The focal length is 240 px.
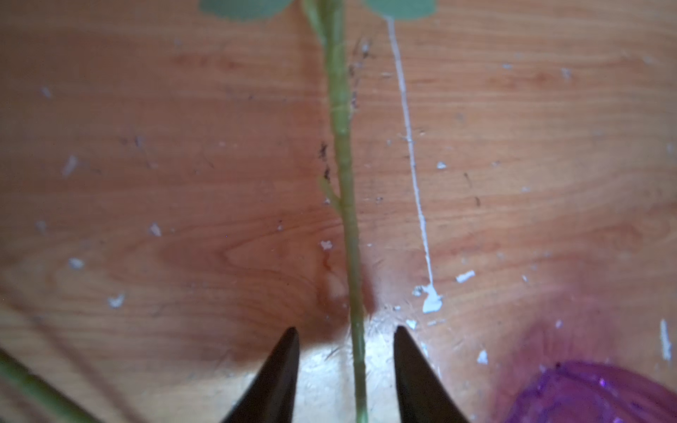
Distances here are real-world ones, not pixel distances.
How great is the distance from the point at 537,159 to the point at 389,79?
0.087m

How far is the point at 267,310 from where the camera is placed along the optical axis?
0.323 ft

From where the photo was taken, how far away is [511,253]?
12.2 centimetres

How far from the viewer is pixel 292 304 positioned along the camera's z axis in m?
0.100

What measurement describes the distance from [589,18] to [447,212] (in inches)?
4.87

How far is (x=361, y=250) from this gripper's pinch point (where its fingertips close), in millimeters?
34

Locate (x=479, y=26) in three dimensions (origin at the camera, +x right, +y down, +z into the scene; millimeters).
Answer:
(63, -77, 110)

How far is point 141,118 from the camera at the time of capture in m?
0.084

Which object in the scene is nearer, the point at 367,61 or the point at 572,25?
the point at 367,61

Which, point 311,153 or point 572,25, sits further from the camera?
point 572,25

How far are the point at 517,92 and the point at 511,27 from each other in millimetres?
29

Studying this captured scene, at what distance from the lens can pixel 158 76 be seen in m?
0.085

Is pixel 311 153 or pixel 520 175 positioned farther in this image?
pixel 520 175

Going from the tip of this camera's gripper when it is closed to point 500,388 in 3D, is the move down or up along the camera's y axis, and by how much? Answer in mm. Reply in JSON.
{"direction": "down", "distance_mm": 42}

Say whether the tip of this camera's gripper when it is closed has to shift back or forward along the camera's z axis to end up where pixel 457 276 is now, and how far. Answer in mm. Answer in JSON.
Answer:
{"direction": "forward", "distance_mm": 21}

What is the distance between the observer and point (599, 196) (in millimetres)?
133

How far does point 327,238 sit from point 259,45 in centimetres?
7.6

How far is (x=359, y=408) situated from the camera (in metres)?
0.110

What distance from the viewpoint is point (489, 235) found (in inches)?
4.68

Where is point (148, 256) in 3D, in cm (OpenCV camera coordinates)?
(-7.2, 1.8, 8.8)

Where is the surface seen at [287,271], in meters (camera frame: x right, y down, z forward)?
(-0.023, 0.026, 0.099)

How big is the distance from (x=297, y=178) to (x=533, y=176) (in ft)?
0.392

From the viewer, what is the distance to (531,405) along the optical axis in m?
0.124

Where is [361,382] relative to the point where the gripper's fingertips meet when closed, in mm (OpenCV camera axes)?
(8, 27, 14)
